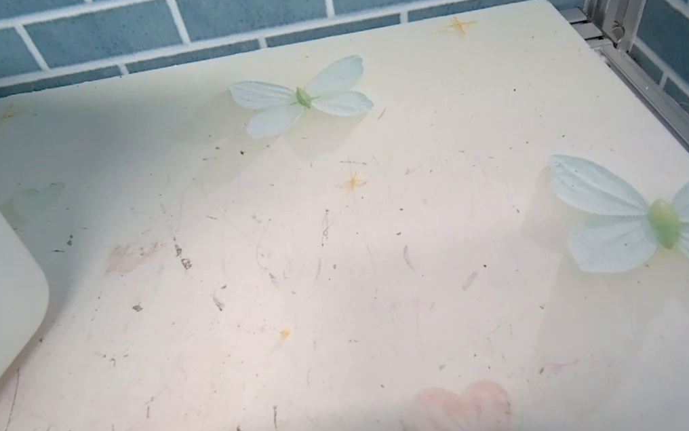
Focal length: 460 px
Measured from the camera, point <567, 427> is 15.6 cm away.
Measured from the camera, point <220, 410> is 18.0 cm away.
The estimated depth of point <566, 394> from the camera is 16.5 cm.
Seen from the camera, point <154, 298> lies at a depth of 23.0 cm.
